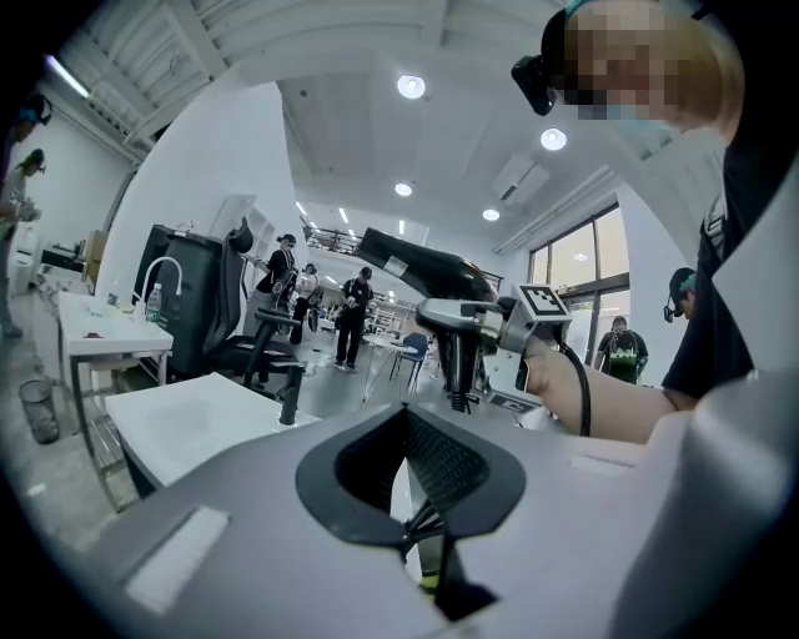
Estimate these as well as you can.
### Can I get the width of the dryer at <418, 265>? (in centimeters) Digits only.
6.1

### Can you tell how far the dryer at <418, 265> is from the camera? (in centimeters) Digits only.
24.8

